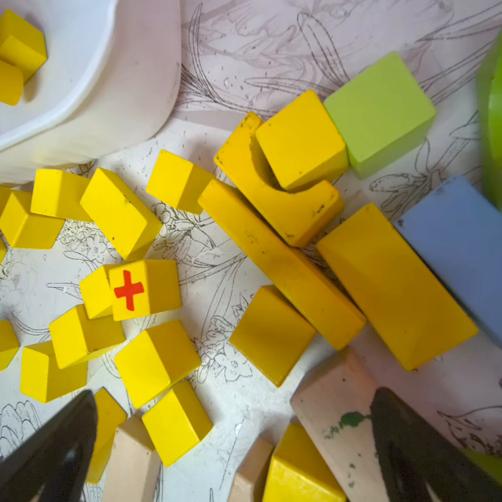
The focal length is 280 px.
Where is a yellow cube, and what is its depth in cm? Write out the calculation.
Pixel: (177, 422)
Edges: (153, 441), (200, 404)
Apparent span = √((200 - 153)² + (441 - 404)²) = 60 px
True span ≈ 3.4 cm
Distance = focal length · true span / apparent span = 280 · 3.4 / 60 = 15.9 cm
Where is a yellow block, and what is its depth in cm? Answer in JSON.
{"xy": [414, 312], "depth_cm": 11.3}
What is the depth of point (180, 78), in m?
0.18
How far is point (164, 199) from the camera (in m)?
0.16
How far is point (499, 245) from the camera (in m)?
0.10
